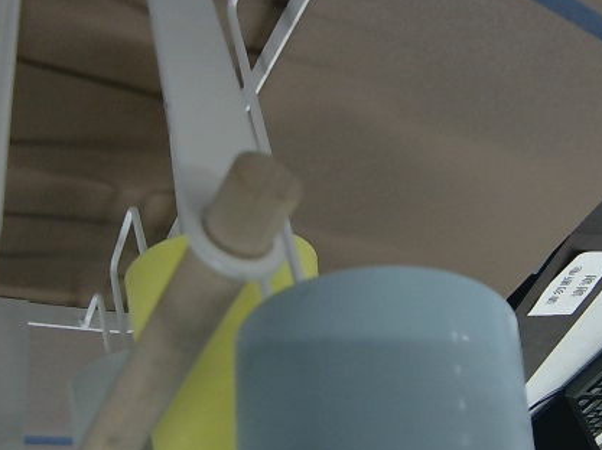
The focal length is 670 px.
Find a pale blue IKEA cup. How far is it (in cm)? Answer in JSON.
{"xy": [386, 437], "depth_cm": 11.2}
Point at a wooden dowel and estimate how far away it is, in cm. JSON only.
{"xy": [249, 211], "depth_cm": 11.5}
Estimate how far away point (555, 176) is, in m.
0.40
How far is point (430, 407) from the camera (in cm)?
11.5
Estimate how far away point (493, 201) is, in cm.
40.4
